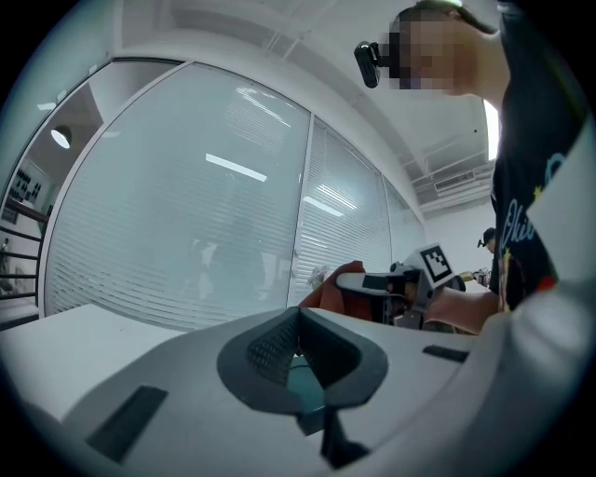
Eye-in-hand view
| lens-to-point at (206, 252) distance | 1.5 feet |
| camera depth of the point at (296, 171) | 2.4 feet |
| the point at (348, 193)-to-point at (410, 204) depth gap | 3.0 feet |
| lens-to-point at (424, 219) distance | 7.5 feet |
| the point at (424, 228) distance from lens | 7.3 feet |
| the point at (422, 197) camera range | 7.5 feet |
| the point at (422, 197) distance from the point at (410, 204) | 2.9 feet |
